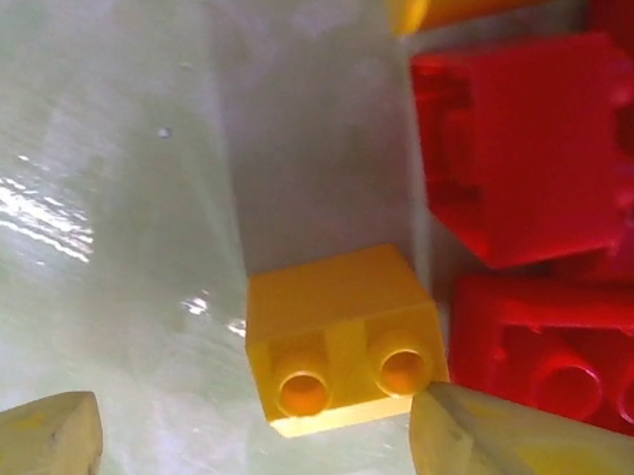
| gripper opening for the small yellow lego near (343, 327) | 0.03m. |
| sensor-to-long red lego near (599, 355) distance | 0.10m. |
